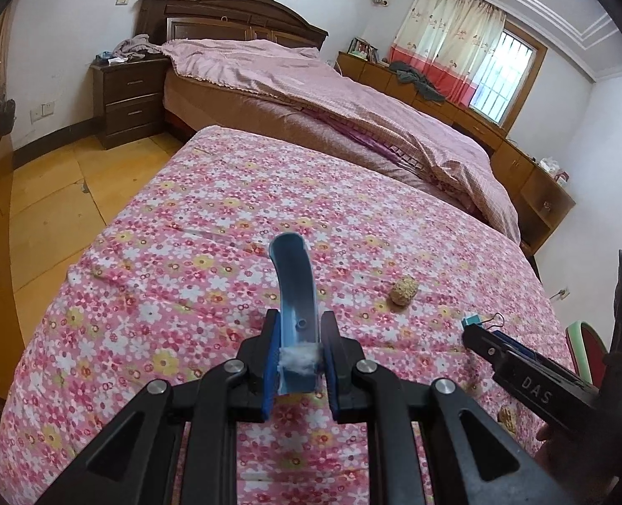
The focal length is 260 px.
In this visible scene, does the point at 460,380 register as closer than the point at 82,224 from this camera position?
Yes

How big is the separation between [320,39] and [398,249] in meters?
3.017

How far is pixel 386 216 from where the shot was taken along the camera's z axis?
25.9cm

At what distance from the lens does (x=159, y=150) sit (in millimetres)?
1158

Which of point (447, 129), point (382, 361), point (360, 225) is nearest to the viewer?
point (382, 361)

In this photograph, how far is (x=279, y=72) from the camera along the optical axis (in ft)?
3.696

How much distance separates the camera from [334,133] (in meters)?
0.788

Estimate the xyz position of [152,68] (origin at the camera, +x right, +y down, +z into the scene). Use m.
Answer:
(-0.858, -1.010, 0.929)

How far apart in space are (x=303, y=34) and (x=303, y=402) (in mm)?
2893

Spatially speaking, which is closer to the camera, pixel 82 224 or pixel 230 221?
pixel 230 221

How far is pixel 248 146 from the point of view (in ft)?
0.898

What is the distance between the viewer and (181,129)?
1.198m

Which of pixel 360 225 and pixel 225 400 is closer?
pixel 225 400

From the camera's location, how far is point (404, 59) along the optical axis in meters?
2.450

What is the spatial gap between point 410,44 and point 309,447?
3.763 m

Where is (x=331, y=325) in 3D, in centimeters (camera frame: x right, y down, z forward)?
(0.9, 3.1, 10.5)

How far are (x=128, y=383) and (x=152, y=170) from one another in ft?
4.103

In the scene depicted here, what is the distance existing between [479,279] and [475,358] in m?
0.111

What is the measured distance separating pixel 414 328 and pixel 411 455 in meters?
0.131

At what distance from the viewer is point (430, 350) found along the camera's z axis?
15.5 centimetres

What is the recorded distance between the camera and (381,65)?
2.514 meters

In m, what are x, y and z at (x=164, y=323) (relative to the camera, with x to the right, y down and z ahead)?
(-0.074, 0.036, 0.111)

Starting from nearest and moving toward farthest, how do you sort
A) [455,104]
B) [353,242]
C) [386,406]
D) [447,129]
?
[386,406] → [353,242] → [447,129] → [455,104]
